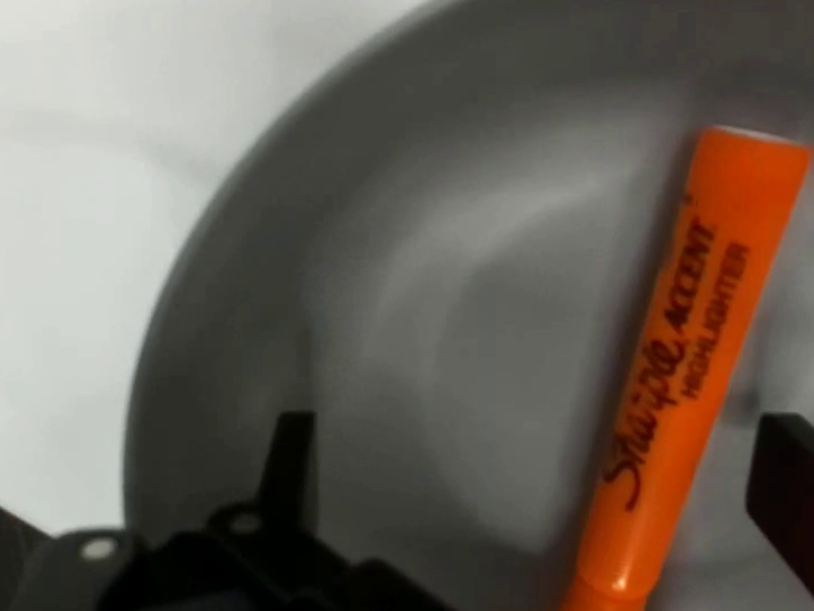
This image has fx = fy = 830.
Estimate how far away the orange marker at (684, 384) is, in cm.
14.9
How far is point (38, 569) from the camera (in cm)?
10.5
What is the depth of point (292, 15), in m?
0.163
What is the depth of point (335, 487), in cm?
16.4
